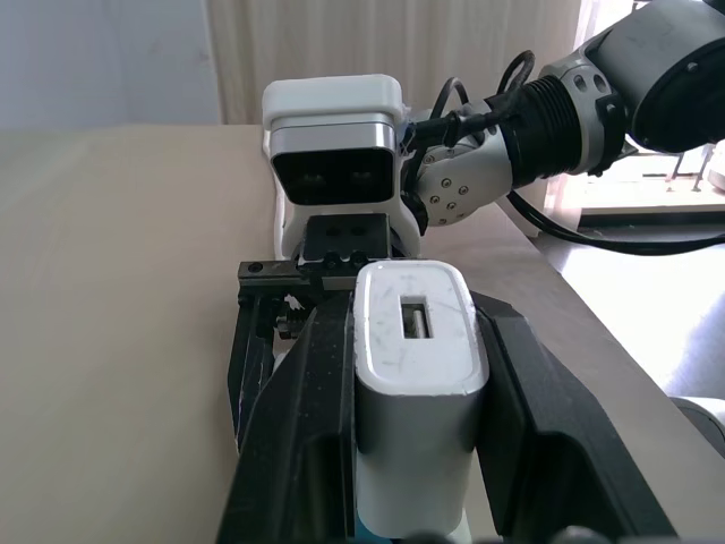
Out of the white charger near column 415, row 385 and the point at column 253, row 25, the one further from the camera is the point at column 253, row 25.
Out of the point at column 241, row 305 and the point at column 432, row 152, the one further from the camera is the point at column 432, row 152.
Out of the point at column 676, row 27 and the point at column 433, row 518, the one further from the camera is the point at column 676, row 27.
